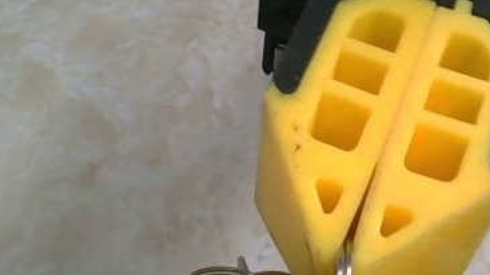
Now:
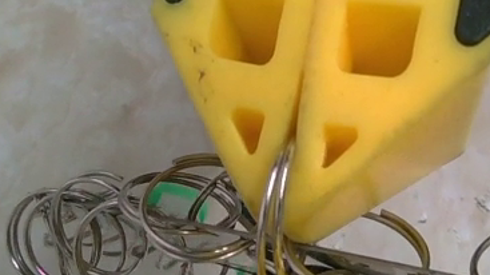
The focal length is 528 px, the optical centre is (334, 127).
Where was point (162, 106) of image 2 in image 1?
[128, 169]
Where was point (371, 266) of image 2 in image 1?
moved
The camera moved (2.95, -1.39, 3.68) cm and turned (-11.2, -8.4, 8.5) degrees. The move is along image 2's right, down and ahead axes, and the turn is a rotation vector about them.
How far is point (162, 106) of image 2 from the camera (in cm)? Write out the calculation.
Same point in image 1: (128, 169)
Lens distortion: small
With the camera's turn undone = (128, 169) rotated by (11.2, 8.4, -8.5) degrees = (214, 89)
Shift in x = 214 − 162 = 52 px
Pixels from centre = 214 − 334 = -120 px
Depth = (focal length × move right − pixels from centre × move ahead) / shift = (528 × 2.95 − (-120) × 3.68) / 52 = (1557.6 − (-441.6)) / 52 = 1999.2 / 52 = 38.4 cm
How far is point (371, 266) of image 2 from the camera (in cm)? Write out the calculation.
Same point in image 1: it moved, so can't triangulate
Depth by eye ≈ 9.3 cm
